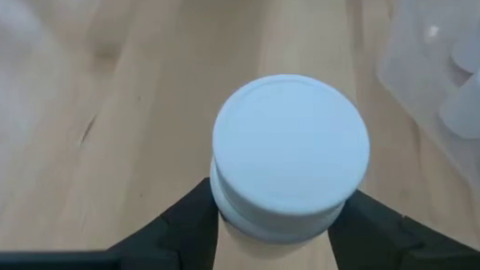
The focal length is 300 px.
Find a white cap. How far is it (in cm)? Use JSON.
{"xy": [291, 145], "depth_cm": 7.2}
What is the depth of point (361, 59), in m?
0.307
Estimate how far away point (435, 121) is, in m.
0.262
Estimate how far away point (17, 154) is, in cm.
25.4
